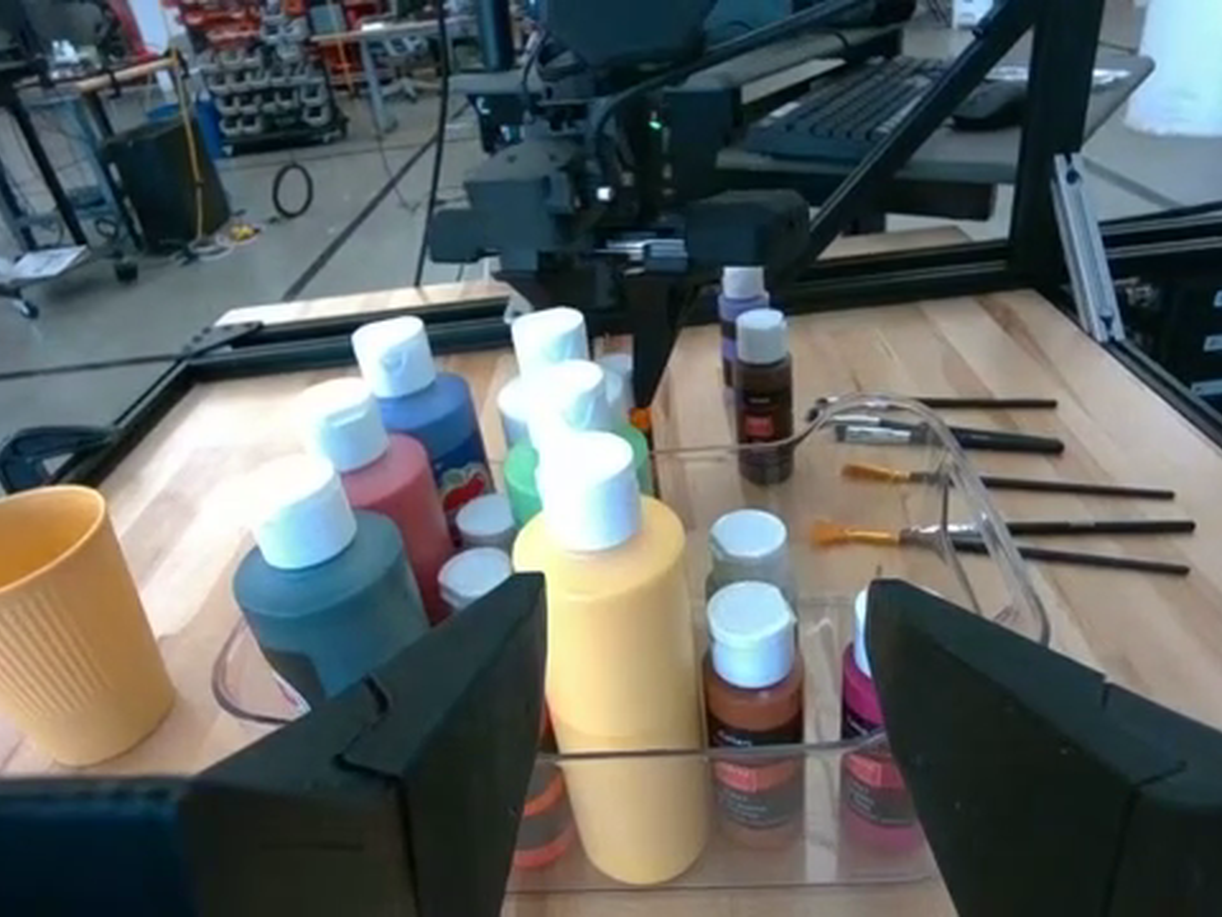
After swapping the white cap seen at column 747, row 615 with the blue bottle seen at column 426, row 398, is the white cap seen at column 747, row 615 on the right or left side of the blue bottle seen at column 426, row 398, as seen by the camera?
Left.
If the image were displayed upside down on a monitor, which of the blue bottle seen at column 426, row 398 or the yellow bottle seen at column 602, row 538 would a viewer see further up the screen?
The yellow bottle.
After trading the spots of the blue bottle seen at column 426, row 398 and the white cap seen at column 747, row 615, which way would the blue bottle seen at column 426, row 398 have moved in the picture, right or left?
Right.
